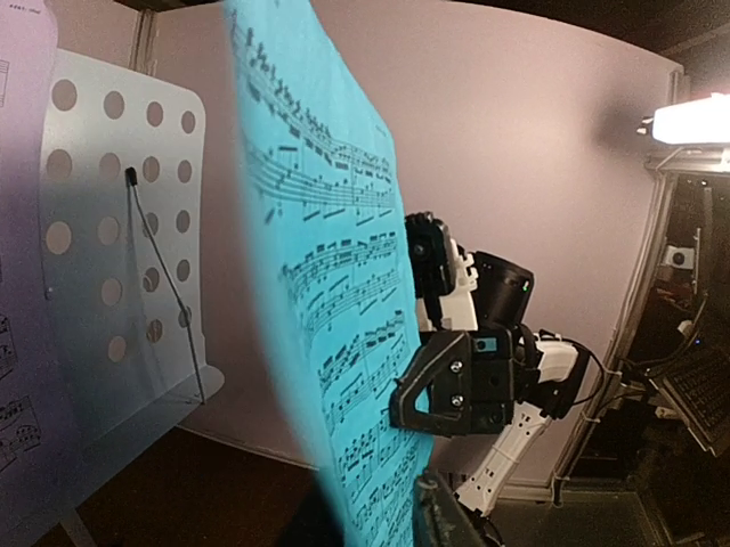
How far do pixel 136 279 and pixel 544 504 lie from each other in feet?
2.828

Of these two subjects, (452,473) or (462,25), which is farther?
(452,473)

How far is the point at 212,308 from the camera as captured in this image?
2.458 ft

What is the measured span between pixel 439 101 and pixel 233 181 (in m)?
0.392

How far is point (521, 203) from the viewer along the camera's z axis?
59.1cm

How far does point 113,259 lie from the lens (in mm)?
222

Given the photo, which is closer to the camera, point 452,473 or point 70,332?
point 70,332

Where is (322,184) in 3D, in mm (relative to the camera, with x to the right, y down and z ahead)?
(-15, -29, 109)

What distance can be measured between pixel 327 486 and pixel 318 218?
72mm

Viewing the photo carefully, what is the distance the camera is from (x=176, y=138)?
0.873ft

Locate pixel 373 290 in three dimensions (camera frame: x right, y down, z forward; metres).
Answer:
(-0.001, 0.002, 0.160)

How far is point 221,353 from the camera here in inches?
30.73

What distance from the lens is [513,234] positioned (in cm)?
60.8

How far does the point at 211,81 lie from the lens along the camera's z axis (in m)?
0.604

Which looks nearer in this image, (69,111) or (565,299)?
(69,111)

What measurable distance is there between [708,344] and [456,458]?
0.547 metres

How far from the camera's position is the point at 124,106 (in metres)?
0.205

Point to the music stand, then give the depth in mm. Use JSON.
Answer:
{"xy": [114, 250], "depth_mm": 223}
